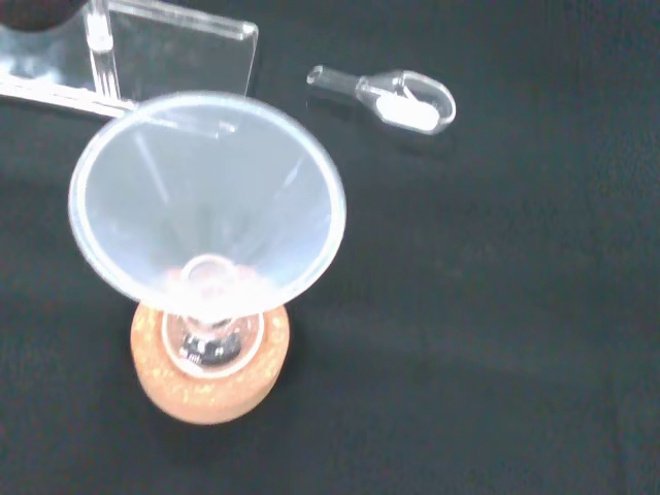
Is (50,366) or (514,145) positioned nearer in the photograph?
(50,366)

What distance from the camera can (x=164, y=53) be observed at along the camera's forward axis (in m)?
0.445

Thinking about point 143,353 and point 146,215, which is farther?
point 143,353

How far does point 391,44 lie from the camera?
491 millimetres

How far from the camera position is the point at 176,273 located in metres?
0.252

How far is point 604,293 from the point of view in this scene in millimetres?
414

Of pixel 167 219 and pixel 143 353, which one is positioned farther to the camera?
pixel 143 353

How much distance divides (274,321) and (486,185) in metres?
0.192

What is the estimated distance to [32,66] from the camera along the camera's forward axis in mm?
416

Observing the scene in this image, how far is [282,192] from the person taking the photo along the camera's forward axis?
24.6cm

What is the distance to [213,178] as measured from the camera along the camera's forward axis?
0.831ft

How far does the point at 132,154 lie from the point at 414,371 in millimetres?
207

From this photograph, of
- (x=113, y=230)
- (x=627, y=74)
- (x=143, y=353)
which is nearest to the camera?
(x=113, y=230)

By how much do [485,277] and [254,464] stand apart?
183 millimetres

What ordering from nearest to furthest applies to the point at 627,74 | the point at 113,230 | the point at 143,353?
the point at 113,230 → the point at 143,353 → the point at 627,74

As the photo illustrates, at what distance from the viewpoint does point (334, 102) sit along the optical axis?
0.452 meters

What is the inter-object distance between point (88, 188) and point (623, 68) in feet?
1.532

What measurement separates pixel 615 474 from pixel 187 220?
0.276 m

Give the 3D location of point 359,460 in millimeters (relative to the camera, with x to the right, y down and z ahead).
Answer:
(14, 112, 334)

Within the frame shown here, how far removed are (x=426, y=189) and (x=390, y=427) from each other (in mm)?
165

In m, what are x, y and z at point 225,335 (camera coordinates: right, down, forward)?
(-0.054, 0.044, 0.315)

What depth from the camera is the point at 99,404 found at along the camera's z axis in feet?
1.065

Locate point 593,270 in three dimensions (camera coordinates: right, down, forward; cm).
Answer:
(17.3, 1.5, 42.1)
